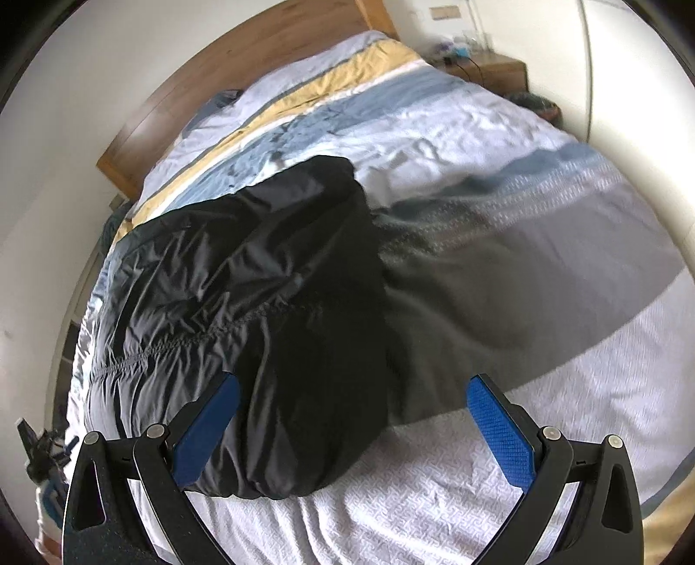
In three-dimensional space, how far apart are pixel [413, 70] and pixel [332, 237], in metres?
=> 0.82
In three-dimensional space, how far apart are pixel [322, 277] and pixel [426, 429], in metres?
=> 0.14
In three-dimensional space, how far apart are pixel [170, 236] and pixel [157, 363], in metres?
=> 0.14
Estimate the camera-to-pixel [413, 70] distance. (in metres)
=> 0.62
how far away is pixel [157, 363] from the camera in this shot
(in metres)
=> 0.18
